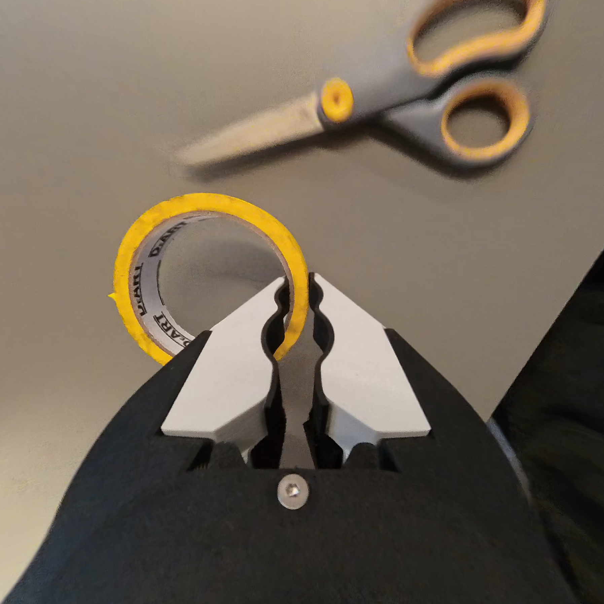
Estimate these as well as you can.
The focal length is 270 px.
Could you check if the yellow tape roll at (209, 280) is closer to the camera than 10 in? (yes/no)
yes
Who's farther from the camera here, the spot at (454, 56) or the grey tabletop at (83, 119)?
the grey tabletop at (83, 119)
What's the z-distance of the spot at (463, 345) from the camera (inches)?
~7.6 in
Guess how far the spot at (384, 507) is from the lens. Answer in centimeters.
~4.8 cm
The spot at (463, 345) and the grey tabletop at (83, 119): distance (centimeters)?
~29.1 cm
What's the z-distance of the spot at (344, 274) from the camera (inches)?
~7.3 in
